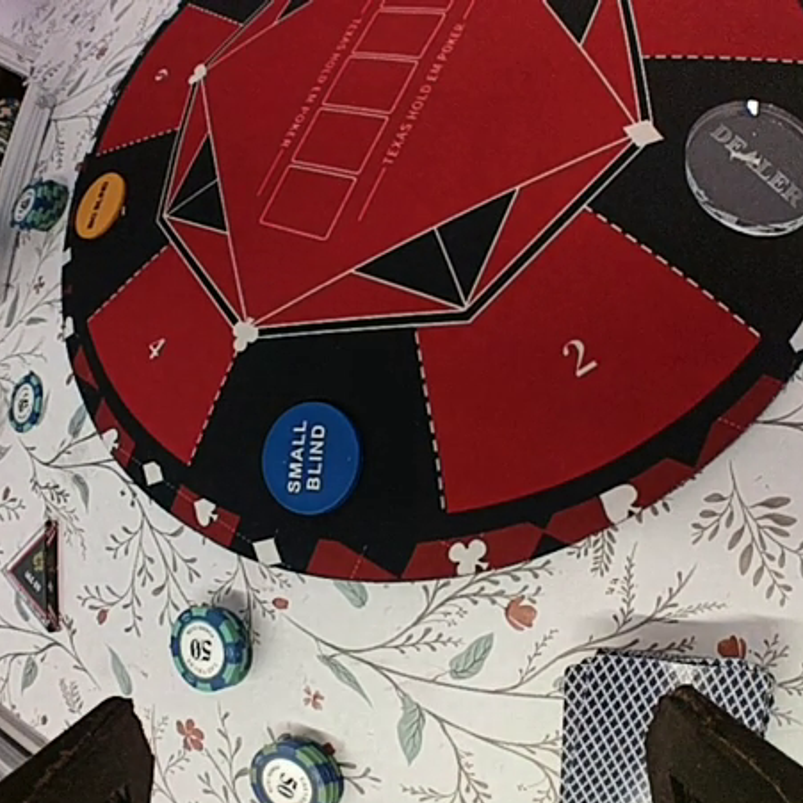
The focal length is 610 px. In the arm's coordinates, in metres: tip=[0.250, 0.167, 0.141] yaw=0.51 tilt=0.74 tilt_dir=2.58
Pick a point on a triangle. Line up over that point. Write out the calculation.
Triangle: at (469, 235)
Going straight down, the gripper lands at: (543, 627)
Offset right in the picture ≈ -0.020 m
Offset up in the picture ≈ 0.159 m
Picture right, in the arm's axes = (cos(yaw), sin(yaw)) = (cos(0.51), sin(0.51)) = (0.873, 0.488)
Picture up, in the arm's axes = (-sin(yaw), cos(yaw)) = (-0.488, 0.873)
Move = offset right * picture right + offset up * picture up = -0.020 * (0.873, 0.488) + 0.159 * (-0.488, 0.873) = (-0.095, 0.129) m
Goal = tip + move = (0.250, 0.167) + (-0.095, 0.129) = (0.155, 0.296) m
Length of the move = sqrt((-0.095)^2 + 0.129^2) = 0.160 m
Lined up before the move (within 0.02 m)? 0.160 >= 0.02, so no
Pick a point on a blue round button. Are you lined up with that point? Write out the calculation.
Blue round button: at (310, 454)
Going straight down, the gripper lands at: (543, 627)
Offset right in the picture ≈ -0.094 m
Offset up in the picture ≈ 0.071 m
Picture right, in the arm's axes = (cos(yaw), sin(yaw)) = (cos(0.51), sin(0.51)) = (0.873, 0.488)
Picture up, in the arm's axes = (-sin(yaw), cos(yaw)) = (-0.488, 0.873)
Move = offset right * picture right + offset up * picture up = -0.094 * (0.873, 0.488) + 0.071 * (-0.488, 0.873) = (-0.117, 0.016) m
Goal = tip + move = (0.250, 0.167) + (-0.117, 0.016) = (0.133, 0.183) m
Length of the move = sqrt((-0.117)^2 + 0.016^2) = 0.118 m
Lined up (within 0.02 m)? 0.118 >= 0.02, so no
